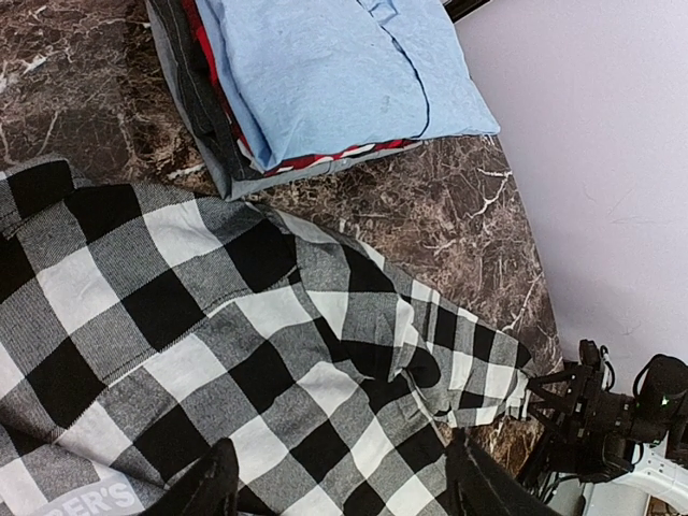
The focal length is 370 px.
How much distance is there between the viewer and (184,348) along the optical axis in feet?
0.693

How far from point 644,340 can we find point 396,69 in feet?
2.179

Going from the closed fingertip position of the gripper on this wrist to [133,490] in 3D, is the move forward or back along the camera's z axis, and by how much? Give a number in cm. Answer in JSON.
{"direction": "forward", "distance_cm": 6.8}

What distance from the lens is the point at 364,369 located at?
0.270 m

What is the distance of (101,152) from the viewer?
202 millimetres

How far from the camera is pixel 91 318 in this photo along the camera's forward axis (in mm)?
179

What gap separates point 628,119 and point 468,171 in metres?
0.311

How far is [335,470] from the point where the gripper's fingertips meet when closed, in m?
0.198

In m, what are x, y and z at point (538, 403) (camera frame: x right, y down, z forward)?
(0.292, 0.207, 0.446)

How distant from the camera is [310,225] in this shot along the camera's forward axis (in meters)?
0.261

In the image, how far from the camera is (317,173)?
0.948ft

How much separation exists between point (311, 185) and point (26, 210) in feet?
0.698

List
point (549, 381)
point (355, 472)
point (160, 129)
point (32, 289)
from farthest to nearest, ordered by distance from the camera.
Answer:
point (549, 381) > point (355, 472) > point (160, 129) > point (32, 289)

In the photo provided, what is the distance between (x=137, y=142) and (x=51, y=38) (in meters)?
0.117

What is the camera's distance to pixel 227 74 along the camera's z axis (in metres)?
0.171

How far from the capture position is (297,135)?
17.1cm

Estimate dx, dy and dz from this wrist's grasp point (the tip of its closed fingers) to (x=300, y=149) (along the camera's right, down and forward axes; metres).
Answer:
(-0.019, -0.108, 0.086)

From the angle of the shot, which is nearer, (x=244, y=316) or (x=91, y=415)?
(x=91, y=415)

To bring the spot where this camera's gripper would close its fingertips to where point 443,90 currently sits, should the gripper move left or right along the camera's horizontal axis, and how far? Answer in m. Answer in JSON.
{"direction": "right", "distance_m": 0.077}

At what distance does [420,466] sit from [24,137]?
1.343 feet

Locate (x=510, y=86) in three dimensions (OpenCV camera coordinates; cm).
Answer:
(31.2, -30.7, 55.5)

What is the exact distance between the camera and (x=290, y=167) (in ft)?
0.668

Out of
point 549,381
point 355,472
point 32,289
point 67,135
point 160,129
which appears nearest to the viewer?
point 32,289

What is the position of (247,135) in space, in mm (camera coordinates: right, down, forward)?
(-44, -63, 177)

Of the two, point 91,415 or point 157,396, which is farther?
point 157,396

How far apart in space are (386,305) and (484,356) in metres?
0.206
